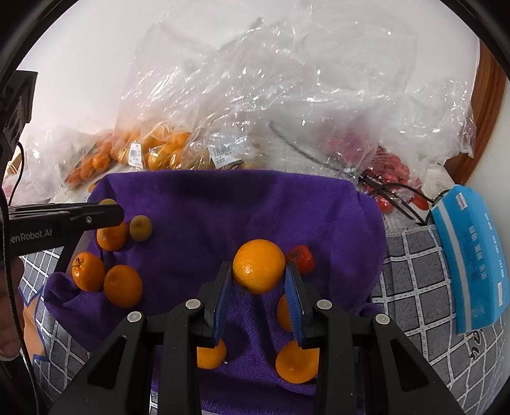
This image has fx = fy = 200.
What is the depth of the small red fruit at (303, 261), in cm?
16.0
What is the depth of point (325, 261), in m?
0.162
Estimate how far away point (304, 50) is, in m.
0.155
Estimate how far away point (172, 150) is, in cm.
24.9
